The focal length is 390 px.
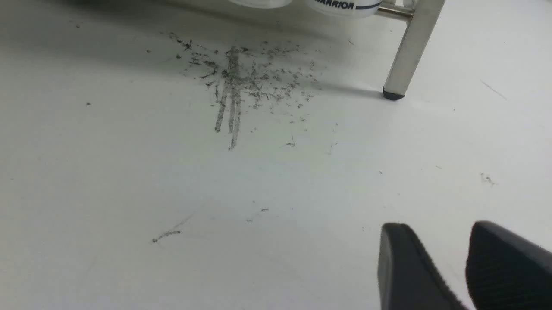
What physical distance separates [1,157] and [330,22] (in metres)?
0.37

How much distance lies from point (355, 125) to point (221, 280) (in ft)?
0.60

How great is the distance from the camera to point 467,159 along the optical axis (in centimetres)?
33.0

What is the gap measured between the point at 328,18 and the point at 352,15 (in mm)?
163

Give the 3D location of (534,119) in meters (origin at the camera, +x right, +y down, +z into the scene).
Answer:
(0.257, -0.040, 0.391)

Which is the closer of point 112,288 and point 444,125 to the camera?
point 112,288

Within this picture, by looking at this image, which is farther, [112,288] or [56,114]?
[56,114]

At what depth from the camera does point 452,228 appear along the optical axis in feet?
0.90

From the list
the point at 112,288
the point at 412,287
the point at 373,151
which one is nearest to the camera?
the point at 412,287

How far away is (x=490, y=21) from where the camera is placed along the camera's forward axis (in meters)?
0.55

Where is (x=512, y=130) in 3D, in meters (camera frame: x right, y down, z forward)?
(0.222, -0.027, 0.371)

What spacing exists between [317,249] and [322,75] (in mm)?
201

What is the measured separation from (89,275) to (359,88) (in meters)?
0.28

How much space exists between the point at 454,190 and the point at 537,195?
0.234ft

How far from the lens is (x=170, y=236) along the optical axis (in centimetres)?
23.8

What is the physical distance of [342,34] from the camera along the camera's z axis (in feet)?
1.49

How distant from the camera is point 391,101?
1.231 feet

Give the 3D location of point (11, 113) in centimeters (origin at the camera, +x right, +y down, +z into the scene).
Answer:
(-19.5, -3.3, 28.9)

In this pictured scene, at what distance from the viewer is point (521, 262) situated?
9.2 centimetres

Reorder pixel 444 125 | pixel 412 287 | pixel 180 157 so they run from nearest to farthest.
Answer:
1. pixel 412 287
2. pixel 180 157
3. pixel 444 125

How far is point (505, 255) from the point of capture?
9.9 centimetres

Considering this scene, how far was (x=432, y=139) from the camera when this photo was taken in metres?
0.34

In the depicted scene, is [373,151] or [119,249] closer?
[119,249]
